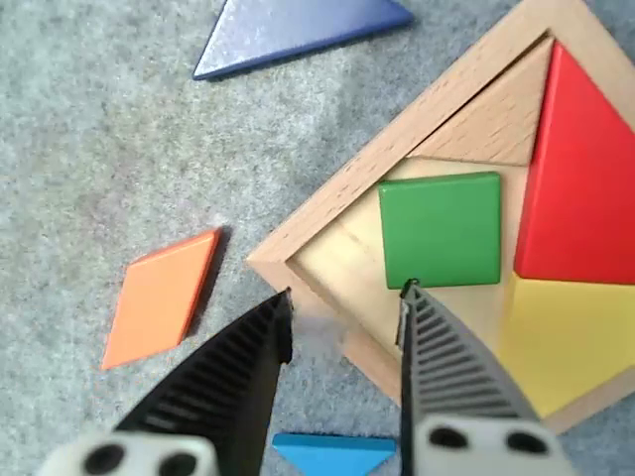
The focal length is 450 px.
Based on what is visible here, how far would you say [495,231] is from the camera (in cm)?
13.4

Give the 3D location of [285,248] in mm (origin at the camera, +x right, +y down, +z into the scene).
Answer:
(-10, 3, 145)

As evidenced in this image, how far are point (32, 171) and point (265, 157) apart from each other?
0.274 ft

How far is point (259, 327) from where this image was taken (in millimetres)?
112

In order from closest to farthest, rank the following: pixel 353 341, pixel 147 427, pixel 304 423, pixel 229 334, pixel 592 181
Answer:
pixel 147 427
pixel 229 334
pixel 592 181
pixel 353 341
pixel 304 423

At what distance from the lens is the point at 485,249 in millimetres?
136

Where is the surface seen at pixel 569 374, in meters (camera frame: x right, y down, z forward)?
(0.084, 0.045, 0.149)

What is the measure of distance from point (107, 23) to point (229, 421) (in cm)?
12.3

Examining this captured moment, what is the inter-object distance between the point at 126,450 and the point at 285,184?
0.094 metres

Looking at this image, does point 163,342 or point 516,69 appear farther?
point 163,342

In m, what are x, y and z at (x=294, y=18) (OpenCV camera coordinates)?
(-0.006, -0.060, 0.122)

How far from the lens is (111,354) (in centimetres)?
16.6

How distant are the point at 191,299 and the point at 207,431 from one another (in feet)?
0.259

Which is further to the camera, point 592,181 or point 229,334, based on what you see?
point 592,181

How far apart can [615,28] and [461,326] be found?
93mm

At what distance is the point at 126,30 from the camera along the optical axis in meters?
0.138

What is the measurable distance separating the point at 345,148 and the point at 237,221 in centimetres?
4.5

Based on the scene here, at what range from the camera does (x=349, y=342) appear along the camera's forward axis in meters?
0.155

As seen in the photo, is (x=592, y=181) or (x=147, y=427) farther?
(x=592, y=181)

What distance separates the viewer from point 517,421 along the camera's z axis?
75 mm

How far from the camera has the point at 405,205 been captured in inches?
5.31

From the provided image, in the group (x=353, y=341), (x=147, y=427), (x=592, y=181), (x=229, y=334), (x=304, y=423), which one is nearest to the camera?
(x=147, y=427)

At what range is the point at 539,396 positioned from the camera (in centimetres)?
15.4
